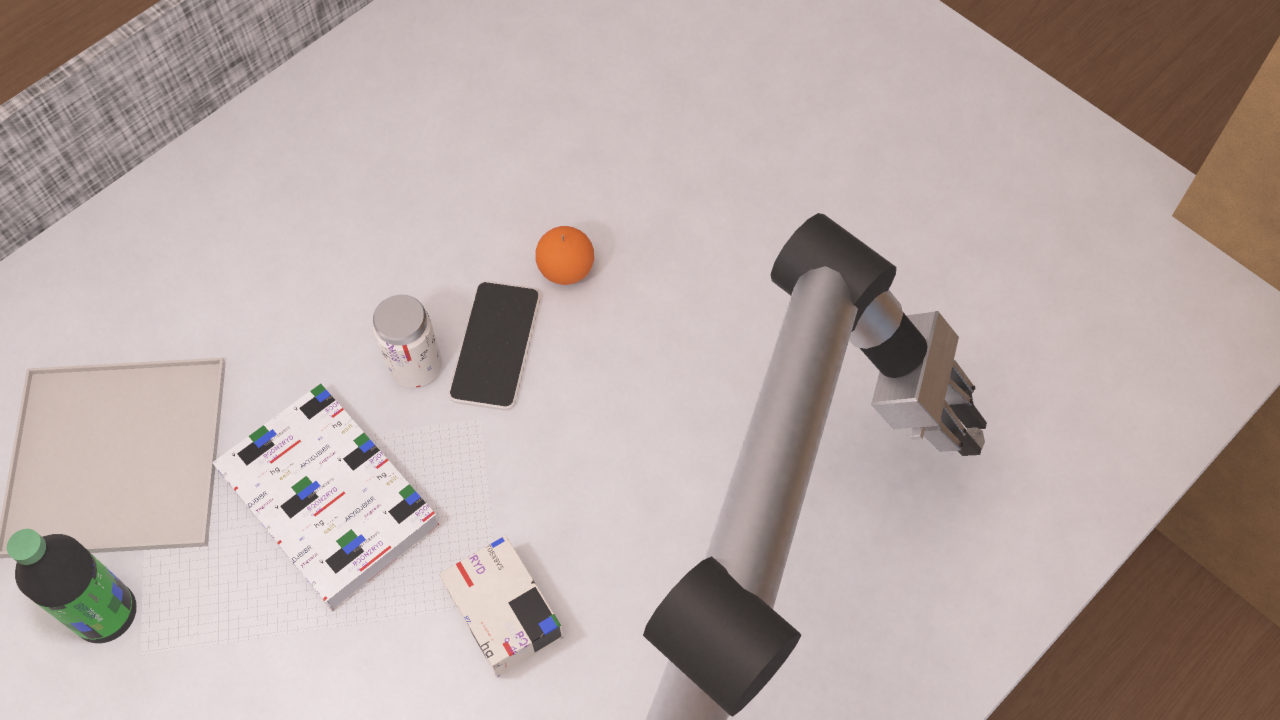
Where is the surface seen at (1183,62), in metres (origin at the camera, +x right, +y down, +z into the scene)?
(1.018, -0.557, 2.527)

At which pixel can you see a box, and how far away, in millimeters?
[501, 605], 1349 millimeters

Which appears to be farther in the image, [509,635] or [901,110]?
[901,110]

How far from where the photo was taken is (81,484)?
1.460m

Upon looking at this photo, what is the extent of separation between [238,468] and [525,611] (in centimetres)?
35.2

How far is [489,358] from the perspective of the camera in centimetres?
152.2

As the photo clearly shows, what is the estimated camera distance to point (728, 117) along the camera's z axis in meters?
1.688

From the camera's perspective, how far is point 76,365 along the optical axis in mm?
1533

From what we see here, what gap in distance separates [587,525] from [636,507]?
0.183 ft

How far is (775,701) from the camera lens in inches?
52.99

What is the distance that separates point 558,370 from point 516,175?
27.5cm

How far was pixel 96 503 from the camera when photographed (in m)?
1.450

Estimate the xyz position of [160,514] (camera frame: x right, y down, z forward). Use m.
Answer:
(-0.513, 0.165, 1.443)

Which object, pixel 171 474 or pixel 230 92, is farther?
pixel 230 92

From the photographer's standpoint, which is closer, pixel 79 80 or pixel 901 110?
pixel 79 80

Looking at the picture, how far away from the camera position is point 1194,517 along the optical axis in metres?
1.993

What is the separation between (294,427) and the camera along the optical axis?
4.776ft

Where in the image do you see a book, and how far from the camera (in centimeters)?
[327,496], 141.8 centimeters

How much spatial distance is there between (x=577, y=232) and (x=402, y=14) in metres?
0.454
